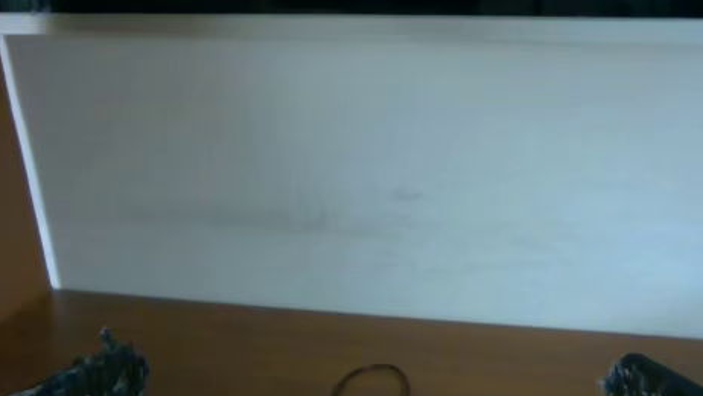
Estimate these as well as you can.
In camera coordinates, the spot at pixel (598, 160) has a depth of 22 inches.
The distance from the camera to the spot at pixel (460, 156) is 24 inches.
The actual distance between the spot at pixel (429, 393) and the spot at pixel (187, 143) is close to 17 inches.
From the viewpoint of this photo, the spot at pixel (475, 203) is 24 inches away.
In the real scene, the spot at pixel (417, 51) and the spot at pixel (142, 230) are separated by 18 inches, point to point.
